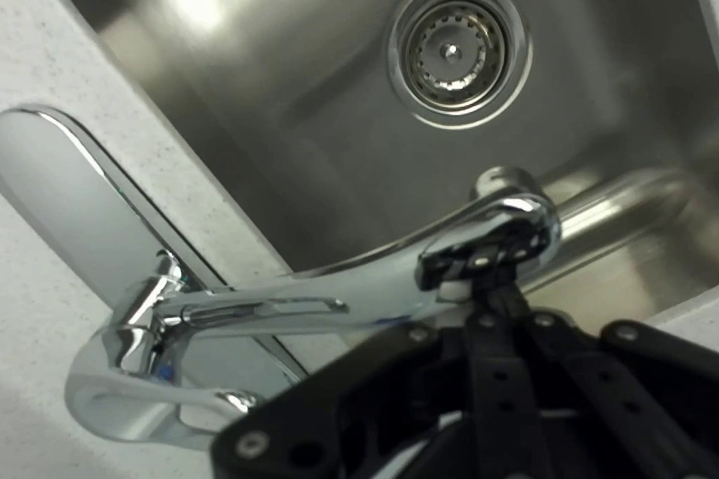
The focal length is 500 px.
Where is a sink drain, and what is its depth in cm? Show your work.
Pixel: (460, 49)
Opposite edges: (389, 58), (530, 58)
Apparent span = 530 - 389 = 141 px
True span ≈ 11.5 cm
Depth = focal length · true span / apparent span = 500 · 11.5 / 141 = 40.8 cm
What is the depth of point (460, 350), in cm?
12.2
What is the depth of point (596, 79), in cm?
39.9
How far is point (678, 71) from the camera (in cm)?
32.2
